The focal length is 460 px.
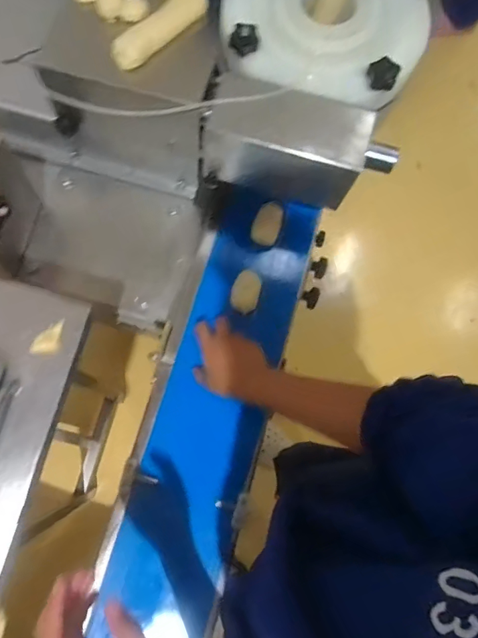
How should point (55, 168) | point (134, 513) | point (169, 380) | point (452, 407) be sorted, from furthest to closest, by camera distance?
point (55, 168) → point (169, 380) → point (134, 513) → point (452, 407)

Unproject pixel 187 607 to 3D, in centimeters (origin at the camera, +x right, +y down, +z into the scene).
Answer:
(-7.0, 38.7, 58.5)

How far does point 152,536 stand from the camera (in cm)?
60.3

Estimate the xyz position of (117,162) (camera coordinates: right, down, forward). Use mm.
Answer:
(-212, -265, 783)

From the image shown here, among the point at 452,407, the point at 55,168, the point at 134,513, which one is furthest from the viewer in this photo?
the point at 55,168

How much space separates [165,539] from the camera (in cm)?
60.5

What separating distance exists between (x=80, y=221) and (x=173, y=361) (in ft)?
1.043

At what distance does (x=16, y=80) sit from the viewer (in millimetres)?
706

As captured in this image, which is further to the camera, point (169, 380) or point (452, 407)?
point (169, 380)

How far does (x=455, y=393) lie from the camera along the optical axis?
1.344 feet

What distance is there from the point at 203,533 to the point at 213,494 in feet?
0.180

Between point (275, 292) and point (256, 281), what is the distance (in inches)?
1.32

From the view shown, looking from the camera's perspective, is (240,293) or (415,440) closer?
(415,440)

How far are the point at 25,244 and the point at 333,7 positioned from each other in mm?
546

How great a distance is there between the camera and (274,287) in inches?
28.40

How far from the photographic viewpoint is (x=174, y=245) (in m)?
0.775

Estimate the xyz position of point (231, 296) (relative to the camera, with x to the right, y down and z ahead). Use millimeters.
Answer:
(-15, -32, 711)

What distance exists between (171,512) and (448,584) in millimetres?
463

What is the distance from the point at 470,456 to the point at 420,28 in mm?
553

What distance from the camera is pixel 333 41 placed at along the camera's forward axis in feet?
2.072

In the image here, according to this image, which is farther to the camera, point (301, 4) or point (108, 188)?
point (108, 188)

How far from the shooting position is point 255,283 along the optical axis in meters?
0.720

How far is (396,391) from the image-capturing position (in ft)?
1.424
